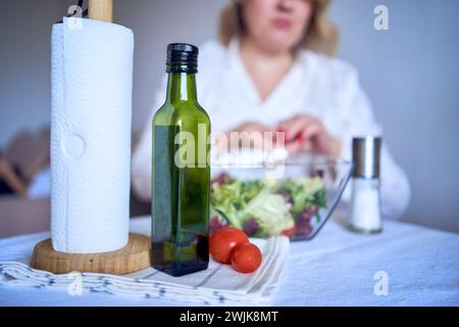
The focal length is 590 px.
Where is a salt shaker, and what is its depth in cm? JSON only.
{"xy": [365, 185], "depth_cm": 76.9}
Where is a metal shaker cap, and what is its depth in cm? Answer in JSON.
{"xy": [366, 156], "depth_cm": 76.4}
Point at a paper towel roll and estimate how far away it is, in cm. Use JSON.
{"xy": [90, 136], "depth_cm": 54.4}
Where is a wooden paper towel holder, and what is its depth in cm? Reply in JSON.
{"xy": [95, 261], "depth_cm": 53.9}
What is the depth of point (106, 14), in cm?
57.0
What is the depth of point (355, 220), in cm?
77.5
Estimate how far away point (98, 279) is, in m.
0.524
